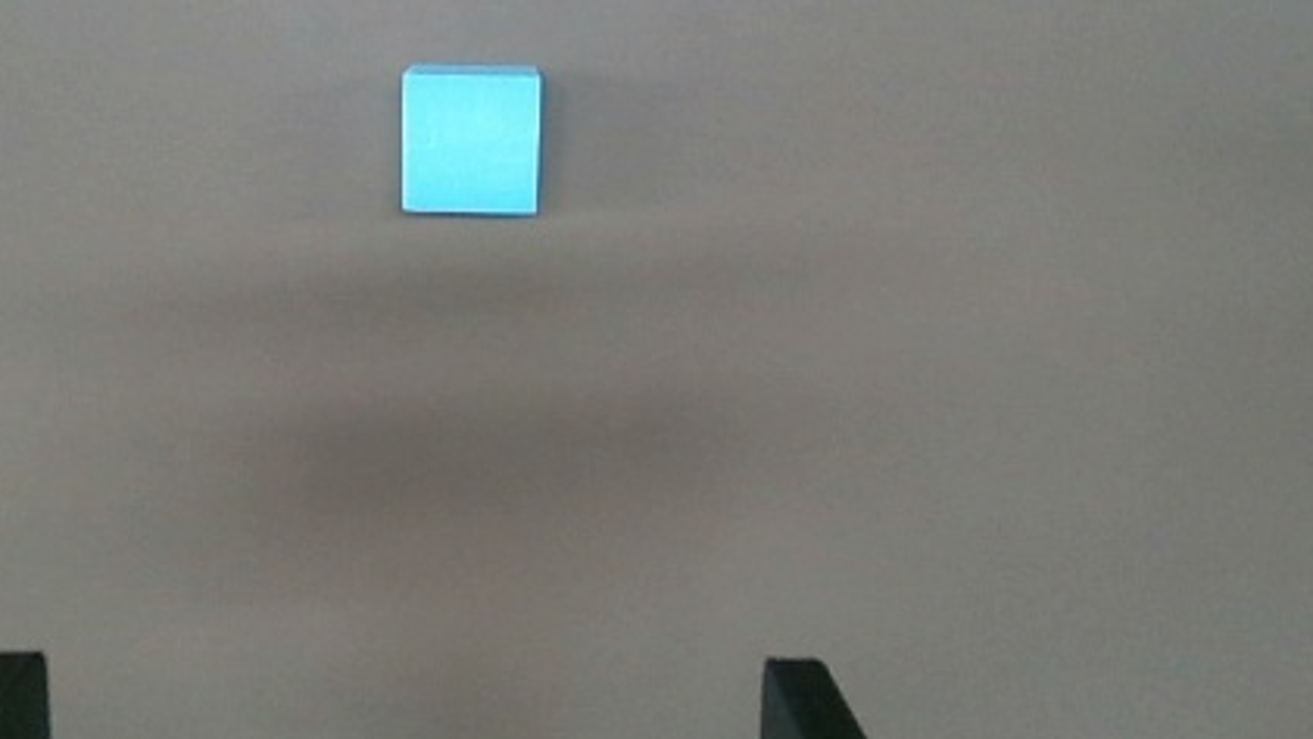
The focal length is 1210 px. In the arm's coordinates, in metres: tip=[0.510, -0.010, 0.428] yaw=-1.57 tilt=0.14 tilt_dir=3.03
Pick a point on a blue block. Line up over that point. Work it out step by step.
Blue block: pixel (466, 116)
Where the gripper would land: (476, 172)
Offset right in the picture: about -0.004 m
Offset up in the picture: about 0.024 m
Picture right, in the arm's axes = (cos(yaw), sin(yaw)) = (cos(-1.57), sin(-1.57)) = (0.001, -1.000)
Picture up, in the arm's axes = (-sin(yaw), cos(yaw)) = (1.000, 0.001)
Move = offset right * picture right + offset up * picture up = -0.004 * (0.001, -1.000) + 0.024 * (1.000, 0.001) = (0.024, 0.004) m
Goal = tip + move = (0.510, -0.010) + (0.024, 0.004) = (0.534, -0.006) m
Length of the move = sqrt(0.024^2 + 0.004^2) = 0.024 m
Lined up before the move (within 0.02 m)? 0.024 >= 0.02, so no
